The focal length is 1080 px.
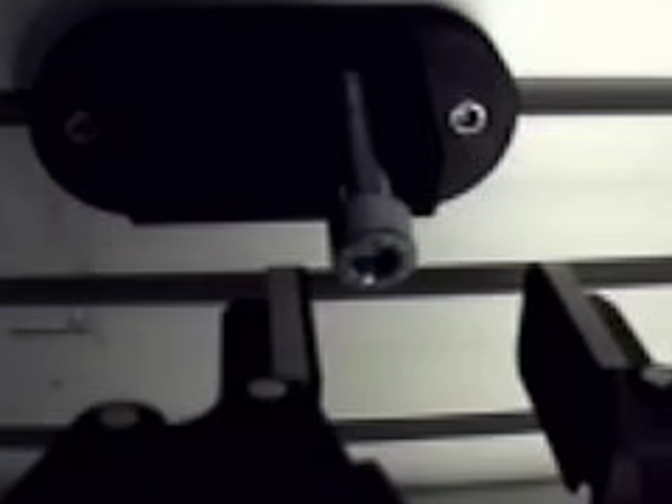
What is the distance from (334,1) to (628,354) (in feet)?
0.346

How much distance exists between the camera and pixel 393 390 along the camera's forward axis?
28.2 centimetres

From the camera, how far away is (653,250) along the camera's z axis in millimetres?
266

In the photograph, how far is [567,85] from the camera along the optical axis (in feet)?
0.798

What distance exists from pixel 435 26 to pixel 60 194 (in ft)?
0.304

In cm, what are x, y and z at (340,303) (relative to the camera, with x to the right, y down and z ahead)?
(0.1, 1.3, 26.6)

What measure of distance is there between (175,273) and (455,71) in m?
0.085

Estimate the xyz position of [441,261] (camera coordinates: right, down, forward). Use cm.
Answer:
(2.5, 0.2, 26.1)

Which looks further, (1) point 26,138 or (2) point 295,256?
(2) point 295,256

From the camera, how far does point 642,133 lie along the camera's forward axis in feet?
0.810

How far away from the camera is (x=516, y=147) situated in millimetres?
245

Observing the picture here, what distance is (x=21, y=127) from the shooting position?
230 mm

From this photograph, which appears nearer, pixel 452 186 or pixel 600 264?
pixel 452 186

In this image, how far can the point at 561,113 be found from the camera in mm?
243

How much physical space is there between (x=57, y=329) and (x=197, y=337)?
35mm

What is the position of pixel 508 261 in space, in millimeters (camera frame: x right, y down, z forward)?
(42, 3, 263)

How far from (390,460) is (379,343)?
45 mm

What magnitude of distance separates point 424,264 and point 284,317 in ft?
0.349

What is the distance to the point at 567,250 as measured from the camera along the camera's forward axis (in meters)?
0.263

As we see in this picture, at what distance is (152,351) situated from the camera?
0.268 m
